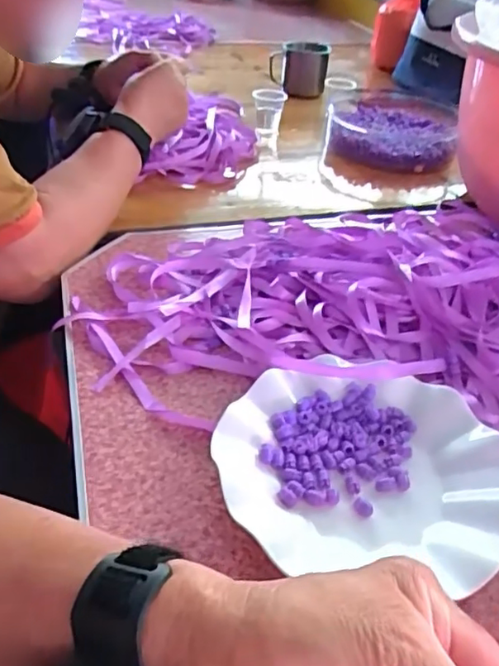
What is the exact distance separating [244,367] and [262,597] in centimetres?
23.0

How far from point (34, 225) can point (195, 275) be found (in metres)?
0.15

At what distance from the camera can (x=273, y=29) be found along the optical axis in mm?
1663

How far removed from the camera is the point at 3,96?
0.81 m

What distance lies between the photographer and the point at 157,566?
240 mm

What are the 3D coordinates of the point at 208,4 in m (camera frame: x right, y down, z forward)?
(-0.120, -0.963, 1.704)

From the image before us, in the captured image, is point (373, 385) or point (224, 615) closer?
point (224, 615)

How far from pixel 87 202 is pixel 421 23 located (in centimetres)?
90.1

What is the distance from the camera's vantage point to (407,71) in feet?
3.71

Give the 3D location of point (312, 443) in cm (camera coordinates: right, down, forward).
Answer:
(4.2, 7.3, 38.1)

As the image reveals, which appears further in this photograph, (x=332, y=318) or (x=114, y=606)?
(x=332, y=318)

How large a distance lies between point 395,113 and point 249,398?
70.9 centimetres

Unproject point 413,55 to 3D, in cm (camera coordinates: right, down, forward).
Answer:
(32.0, -54.0, 113.3)

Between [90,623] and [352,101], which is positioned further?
[352,101]

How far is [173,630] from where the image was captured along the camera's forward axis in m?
0.22

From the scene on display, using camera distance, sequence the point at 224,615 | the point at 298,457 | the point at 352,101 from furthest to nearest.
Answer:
the point at 352,101
the point at 298,457
the point at 224,615

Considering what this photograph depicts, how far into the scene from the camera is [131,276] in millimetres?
536

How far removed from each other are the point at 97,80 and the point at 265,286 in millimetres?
439

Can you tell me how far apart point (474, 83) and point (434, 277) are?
34.0cm

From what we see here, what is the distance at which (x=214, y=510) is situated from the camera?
35.0 cm

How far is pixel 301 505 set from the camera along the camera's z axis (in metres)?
0.35

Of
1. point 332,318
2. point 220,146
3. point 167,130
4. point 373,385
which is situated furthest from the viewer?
point 220,146

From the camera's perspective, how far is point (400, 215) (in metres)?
0.66
